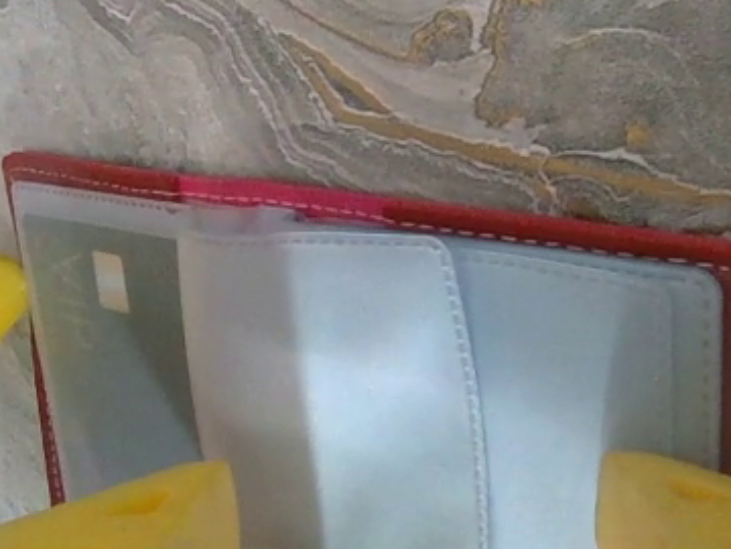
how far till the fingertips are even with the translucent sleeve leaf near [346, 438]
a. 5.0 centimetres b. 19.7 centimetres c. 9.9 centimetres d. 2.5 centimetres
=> d.
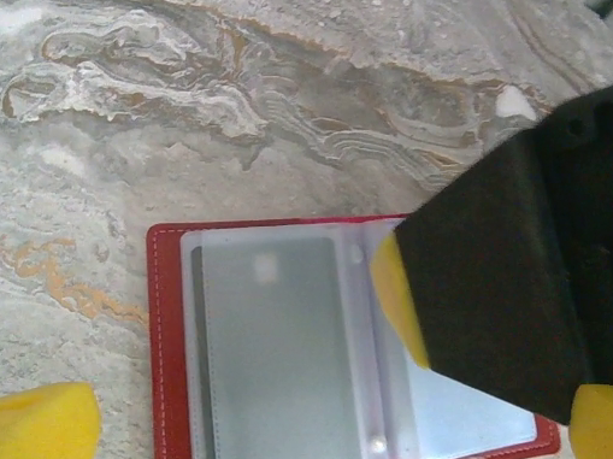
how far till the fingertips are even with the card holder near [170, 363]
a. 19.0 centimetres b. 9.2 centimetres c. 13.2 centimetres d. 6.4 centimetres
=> d.
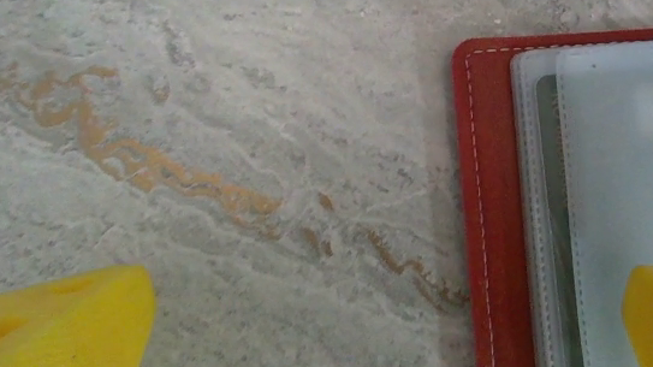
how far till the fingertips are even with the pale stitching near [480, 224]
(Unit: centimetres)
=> 1.9 centimetres.
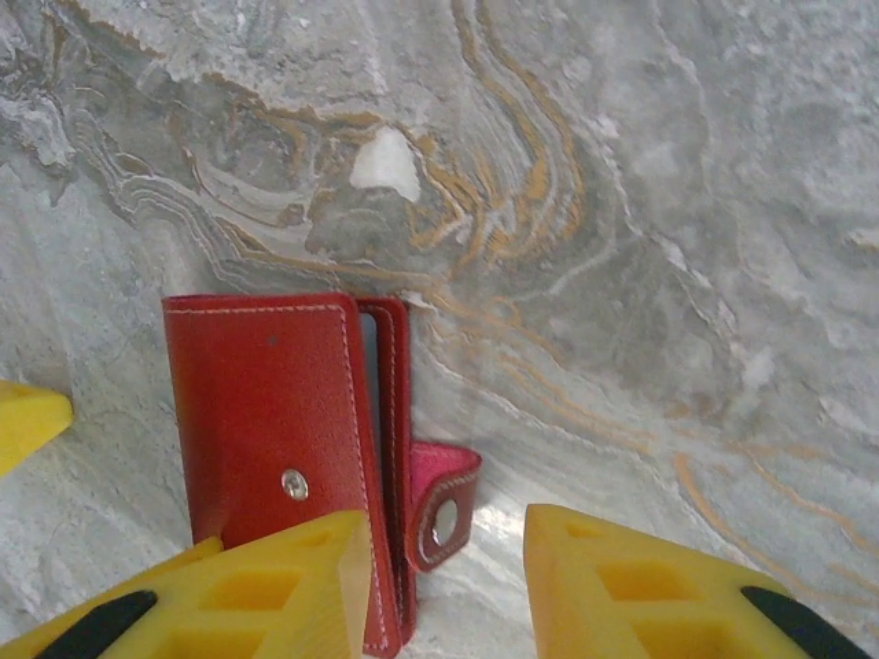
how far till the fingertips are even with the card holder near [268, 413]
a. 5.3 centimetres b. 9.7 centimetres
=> a.
